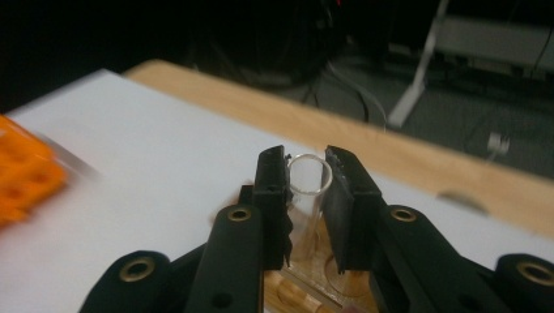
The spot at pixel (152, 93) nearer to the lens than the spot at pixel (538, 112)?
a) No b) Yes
b) Yes
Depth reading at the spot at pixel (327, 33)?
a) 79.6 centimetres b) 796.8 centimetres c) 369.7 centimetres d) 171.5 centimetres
d) 171.5 centimetres
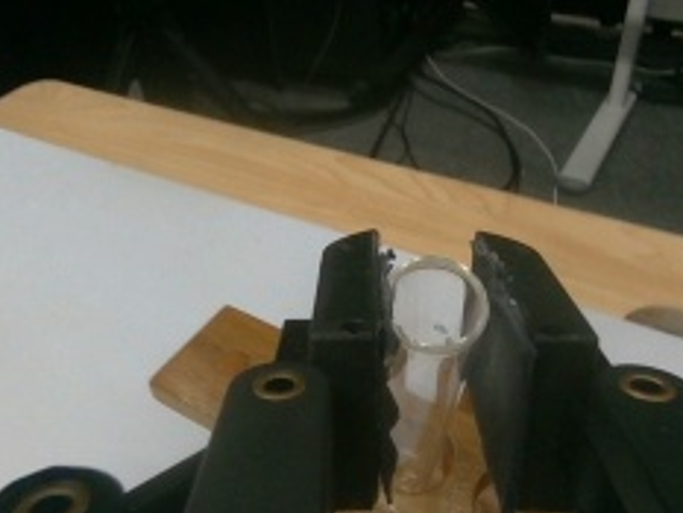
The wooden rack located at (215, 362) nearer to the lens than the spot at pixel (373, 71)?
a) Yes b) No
a) Yes
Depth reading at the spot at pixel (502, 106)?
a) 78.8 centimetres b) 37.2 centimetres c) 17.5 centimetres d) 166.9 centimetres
d) 166.9 centimetres
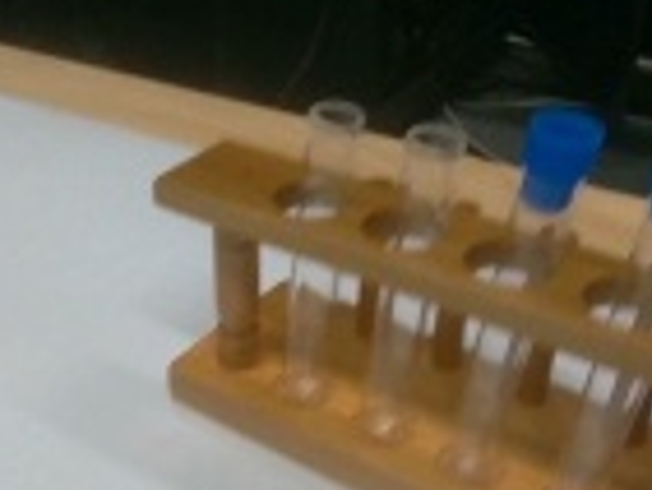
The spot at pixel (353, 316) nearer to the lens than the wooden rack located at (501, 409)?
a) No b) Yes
a) No
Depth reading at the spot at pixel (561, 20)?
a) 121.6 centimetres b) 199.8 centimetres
b) 199.8 centimetres
